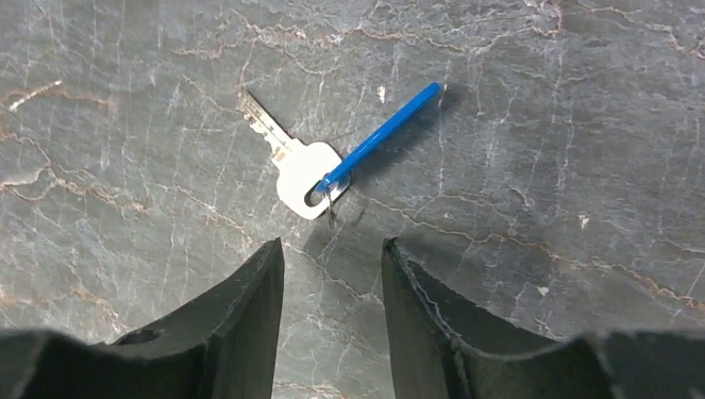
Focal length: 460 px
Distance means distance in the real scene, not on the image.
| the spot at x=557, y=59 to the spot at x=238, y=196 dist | 11.5 cm |
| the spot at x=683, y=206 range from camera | 13.0 cm |
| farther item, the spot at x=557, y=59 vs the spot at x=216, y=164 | the spot at x=216, y=164 |
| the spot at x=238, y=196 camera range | 17.0 cm |
